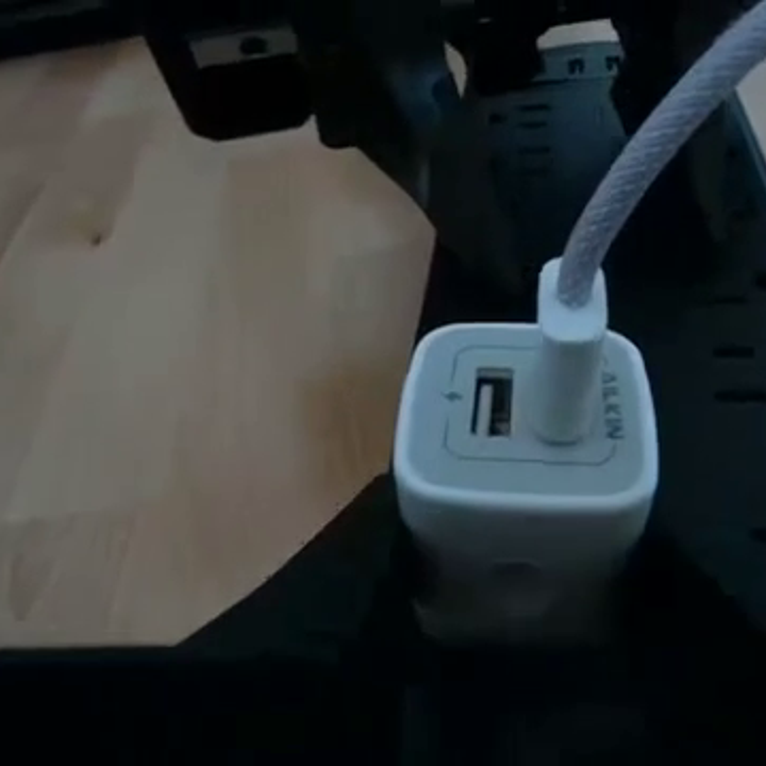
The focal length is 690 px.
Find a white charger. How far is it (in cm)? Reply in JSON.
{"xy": [524, 460], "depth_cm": 8.3}
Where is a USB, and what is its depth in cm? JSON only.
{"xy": [656, 147], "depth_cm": 8.0}
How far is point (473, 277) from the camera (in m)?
0.174
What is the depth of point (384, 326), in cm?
21.8
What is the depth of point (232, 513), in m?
0.174
